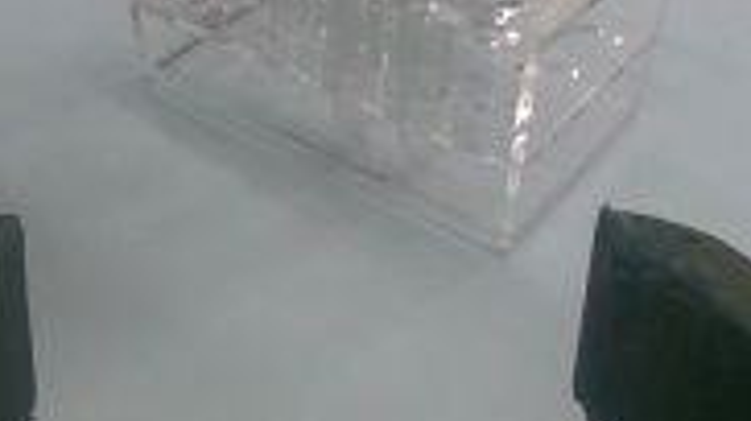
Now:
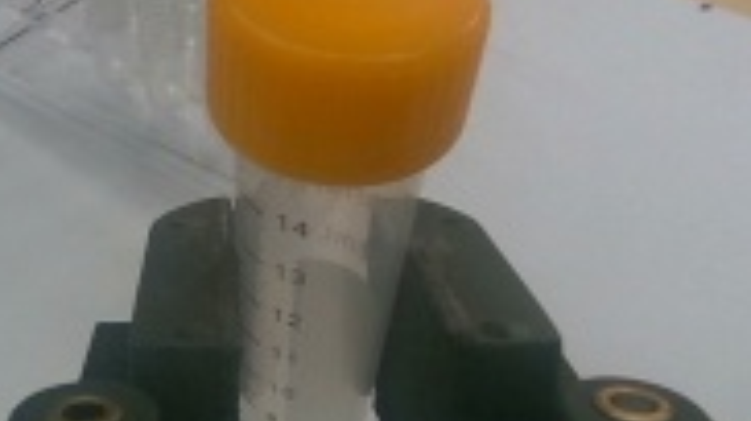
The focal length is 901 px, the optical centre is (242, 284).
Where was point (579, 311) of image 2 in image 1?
out of view
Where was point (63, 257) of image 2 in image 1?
[254, 282]
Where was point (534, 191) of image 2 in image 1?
out of view
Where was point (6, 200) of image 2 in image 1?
[189, 220]
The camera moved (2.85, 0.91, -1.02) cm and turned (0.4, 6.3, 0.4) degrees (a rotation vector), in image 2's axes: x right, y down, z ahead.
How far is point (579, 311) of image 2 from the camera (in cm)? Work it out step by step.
Match in image 1: out of view, so can't triangulate
Depth by eye ≈ 25.2 cm
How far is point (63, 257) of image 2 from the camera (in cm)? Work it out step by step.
Match in image 1: (254, 282)
Lens distortion: small
Corrected for the turn = (254, 282) rotated by (-0.4, -6.3, -0.4) degrees = (155, 289)
Shift in x = 155 − 63 = 92 px
Pixels from centre = 155 − 242 = -87 px
Depth = (focal length × move right − pixels from centre × move ahead) / shift = (901 × 2.85 − (-87) × (-1.02)) / 92 = (2567.85 − 88.74) / 92 = 2479.11 / 92 = 26.9 cm
